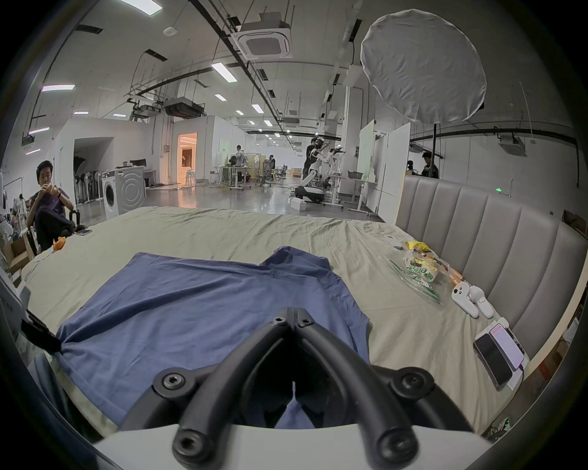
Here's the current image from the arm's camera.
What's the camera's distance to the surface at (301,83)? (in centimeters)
Roughly 522.1 cm from the viewpoint.
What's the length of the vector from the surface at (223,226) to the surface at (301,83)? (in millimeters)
7549 mm or so.
